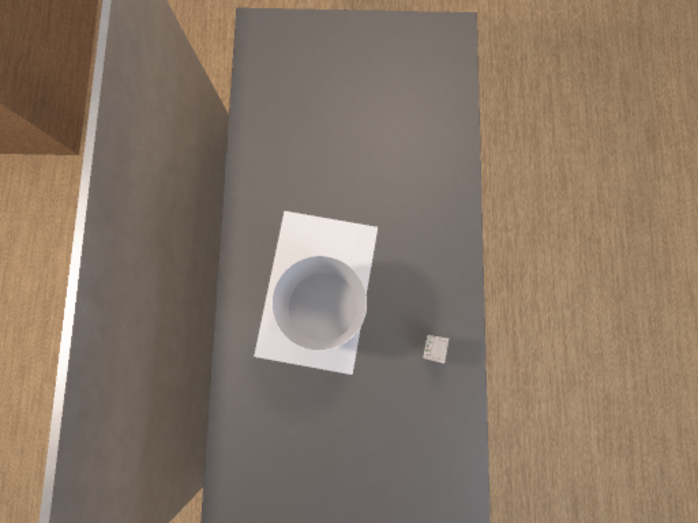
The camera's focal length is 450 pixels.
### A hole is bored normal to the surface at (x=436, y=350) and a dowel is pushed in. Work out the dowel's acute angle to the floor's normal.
Roughly 63 deg.

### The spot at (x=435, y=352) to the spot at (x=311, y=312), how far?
Roughly 34.9 centimetres.

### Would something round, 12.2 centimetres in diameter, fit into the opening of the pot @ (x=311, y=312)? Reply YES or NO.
YES.

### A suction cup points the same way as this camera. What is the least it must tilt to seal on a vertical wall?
Roughly 81 deg.

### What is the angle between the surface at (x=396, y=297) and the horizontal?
Roughly 0 deg.

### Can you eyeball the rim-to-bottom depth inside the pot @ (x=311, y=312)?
Roughly 15.6 centimetres.

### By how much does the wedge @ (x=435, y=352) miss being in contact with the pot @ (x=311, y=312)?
Roughly 19.9 centimetres.

